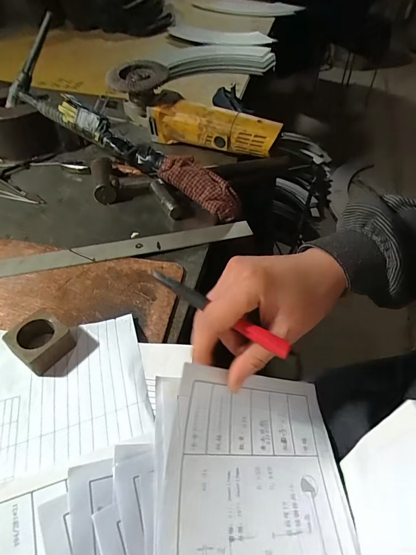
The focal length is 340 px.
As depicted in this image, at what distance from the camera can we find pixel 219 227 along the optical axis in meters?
0.44

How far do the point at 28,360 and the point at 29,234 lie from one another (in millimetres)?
210

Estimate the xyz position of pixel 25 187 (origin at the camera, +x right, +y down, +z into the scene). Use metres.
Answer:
(-0.261, -0.128, 0.492)

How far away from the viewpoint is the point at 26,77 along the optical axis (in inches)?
19.97

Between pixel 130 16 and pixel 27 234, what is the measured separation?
1.07 m

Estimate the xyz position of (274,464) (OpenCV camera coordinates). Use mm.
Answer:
(50, 142, 260)

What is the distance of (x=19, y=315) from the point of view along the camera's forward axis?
0.34 meters

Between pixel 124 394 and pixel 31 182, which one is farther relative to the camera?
pixel 31 182

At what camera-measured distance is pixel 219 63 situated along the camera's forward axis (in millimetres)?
978

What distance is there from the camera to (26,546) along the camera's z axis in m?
0.20

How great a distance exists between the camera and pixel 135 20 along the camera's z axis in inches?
44.79

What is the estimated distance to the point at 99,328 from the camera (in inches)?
12.76

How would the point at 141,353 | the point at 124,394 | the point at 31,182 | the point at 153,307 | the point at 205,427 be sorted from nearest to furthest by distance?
the point at 205,427, the point at 124,394, the point at 141,353, the point at 153,307, the point at 31,182

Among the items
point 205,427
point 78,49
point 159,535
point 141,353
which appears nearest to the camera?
point 159,535

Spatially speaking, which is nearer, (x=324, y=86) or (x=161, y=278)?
(x=161, y=278)

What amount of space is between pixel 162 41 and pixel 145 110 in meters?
0.82

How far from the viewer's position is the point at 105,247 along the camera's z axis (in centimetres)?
40.6

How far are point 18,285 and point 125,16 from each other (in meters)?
1.15

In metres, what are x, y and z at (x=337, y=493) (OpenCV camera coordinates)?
(0.101, 0.168, 0.267)

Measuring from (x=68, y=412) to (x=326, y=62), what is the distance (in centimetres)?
262.0

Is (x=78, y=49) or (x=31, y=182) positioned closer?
(x=31, y=182)

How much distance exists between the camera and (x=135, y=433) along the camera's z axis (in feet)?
0.82
